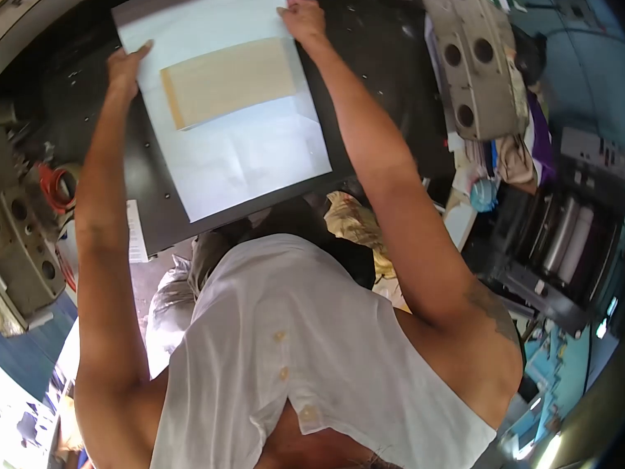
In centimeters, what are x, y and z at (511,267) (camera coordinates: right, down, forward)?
(135.7, 23.7, 131.3)

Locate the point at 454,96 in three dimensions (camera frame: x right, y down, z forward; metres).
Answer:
(0.331, -0.299, 0.445)

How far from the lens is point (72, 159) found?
33.0cm

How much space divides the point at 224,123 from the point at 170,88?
137mm

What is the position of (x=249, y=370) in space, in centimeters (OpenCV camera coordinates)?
(-5.1, 11.8, 19.2)

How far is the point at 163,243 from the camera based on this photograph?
499 mm

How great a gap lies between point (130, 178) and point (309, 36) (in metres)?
0.436

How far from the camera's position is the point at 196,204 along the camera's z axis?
46.9 cm

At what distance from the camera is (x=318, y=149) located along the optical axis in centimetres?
51.0

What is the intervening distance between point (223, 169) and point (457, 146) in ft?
2.129

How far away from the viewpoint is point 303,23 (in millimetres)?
301

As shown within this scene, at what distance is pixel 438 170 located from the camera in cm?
110.0

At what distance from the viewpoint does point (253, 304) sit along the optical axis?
27.1cm

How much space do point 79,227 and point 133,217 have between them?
0.250 metres

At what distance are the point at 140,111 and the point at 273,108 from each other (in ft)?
0.885

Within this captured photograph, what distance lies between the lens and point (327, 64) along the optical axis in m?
0.325

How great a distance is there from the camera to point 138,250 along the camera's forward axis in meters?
0.471
